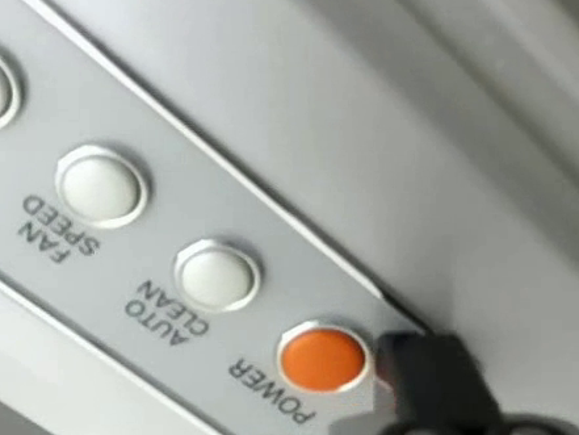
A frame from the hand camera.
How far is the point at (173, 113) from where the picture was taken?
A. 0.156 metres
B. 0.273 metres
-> A.
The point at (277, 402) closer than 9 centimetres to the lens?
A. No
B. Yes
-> A.
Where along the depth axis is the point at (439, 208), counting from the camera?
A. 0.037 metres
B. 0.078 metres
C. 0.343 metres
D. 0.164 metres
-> D.
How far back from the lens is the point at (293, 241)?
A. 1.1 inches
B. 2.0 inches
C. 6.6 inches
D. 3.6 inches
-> C.
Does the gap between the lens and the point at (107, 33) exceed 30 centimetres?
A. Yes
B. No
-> B.
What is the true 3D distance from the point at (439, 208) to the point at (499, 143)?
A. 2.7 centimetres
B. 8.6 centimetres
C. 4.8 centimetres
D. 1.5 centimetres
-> D.
